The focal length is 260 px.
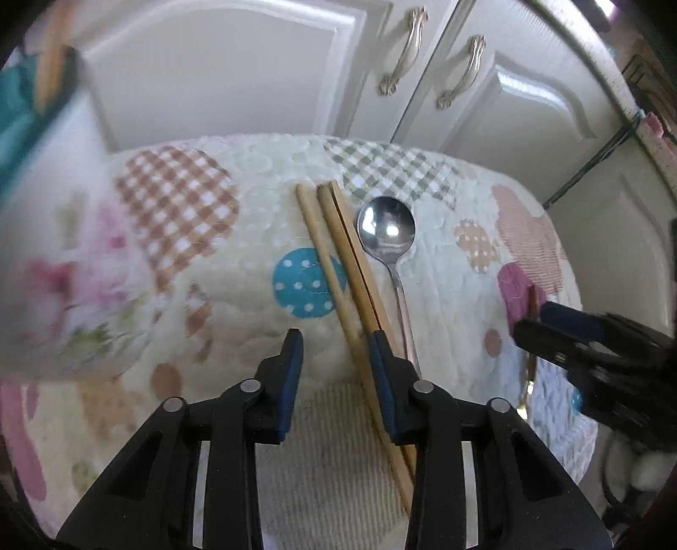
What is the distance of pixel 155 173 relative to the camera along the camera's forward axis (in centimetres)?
15.0

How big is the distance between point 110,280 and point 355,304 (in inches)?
6.02

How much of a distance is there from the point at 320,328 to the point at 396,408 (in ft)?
0.231

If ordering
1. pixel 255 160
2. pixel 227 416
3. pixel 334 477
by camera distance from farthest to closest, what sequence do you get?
pixel 255 160 > pixel 334 477 > pixel 227 416

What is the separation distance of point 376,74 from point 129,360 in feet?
0.999

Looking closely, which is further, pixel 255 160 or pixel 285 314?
pixel 255 160

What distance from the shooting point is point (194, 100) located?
18.7 cm

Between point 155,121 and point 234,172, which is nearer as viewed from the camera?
point 234,172

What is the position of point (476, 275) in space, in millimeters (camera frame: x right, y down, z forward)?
(107, -1, 176)

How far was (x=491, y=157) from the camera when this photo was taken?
0.317 m

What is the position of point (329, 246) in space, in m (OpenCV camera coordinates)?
(-0.003, -0.018, 0.157)

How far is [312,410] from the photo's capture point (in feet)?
0.386

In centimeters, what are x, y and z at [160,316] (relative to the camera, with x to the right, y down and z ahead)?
(-9.5, 2.2, 11.8)

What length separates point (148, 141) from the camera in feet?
0.687

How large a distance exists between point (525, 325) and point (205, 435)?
16.5 cm

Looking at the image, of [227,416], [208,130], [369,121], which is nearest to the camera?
[227,416]

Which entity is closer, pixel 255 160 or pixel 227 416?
pixel 227 416

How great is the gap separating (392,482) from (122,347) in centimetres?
16.5

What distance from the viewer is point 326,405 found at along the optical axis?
0.120 metres

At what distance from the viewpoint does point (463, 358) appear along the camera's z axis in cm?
14.6

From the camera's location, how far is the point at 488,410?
0.213 feet

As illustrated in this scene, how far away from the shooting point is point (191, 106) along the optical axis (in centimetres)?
19.3
